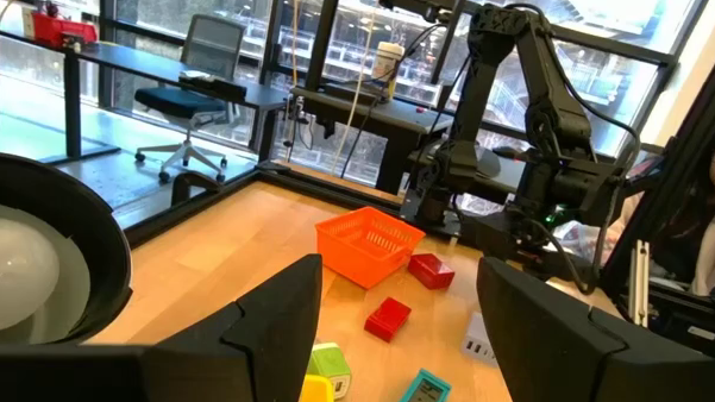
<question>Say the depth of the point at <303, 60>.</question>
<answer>The camera is 337 centimeters from the point at <303, 60>.</answer>
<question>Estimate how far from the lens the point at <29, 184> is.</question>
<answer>Approximately 23 centimeters.</answer>
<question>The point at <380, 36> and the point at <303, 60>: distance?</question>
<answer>Around 71 centimeters, point to point.</answer>
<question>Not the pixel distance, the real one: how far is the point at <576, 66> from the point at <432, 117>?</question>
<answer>About 244 centimeters, straight-line.</answer>
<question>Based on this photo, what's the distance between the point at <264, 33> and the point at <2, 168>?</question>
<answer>Just about 345 centimeters.</answer>
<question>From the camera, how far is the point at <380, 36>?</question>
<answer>309 centimeters.</answer>
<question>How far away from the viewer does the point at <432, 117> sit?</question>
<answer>It's roughly 138 centimeters from the lens.</answer>
